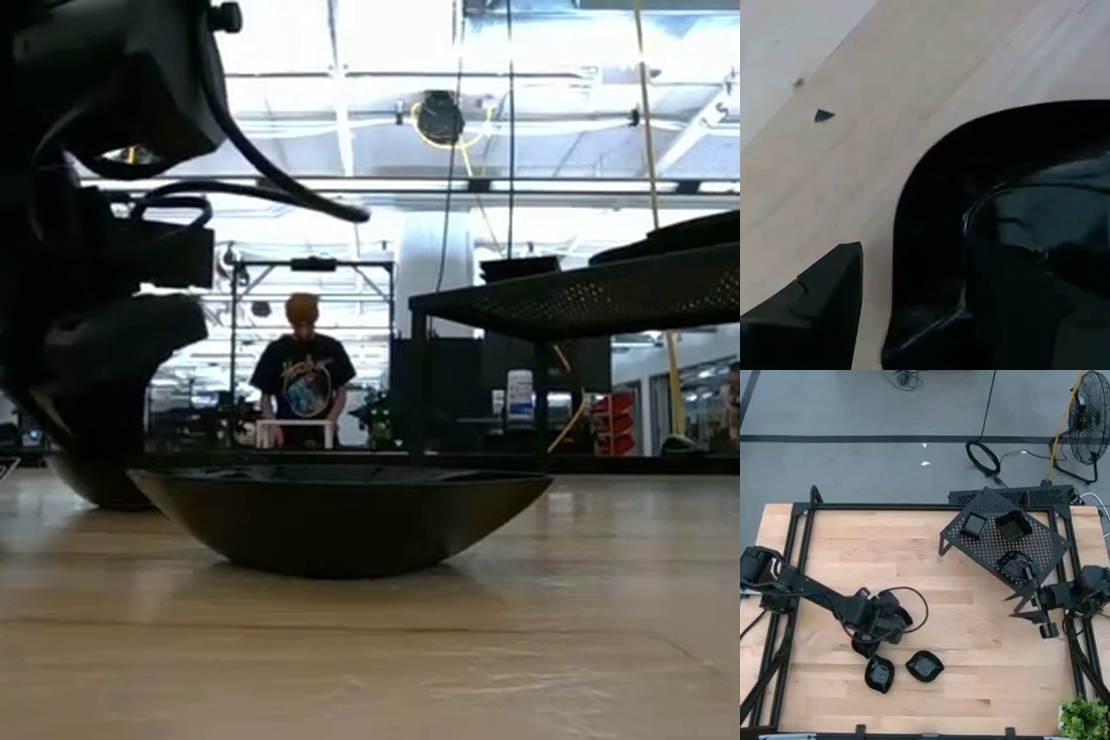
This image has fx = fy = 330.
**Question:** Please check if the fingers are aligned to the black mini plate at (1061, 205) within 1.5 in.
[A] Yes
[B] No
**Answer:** B

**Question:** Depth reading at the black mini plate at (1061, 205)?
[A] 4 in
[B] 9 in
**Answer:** A

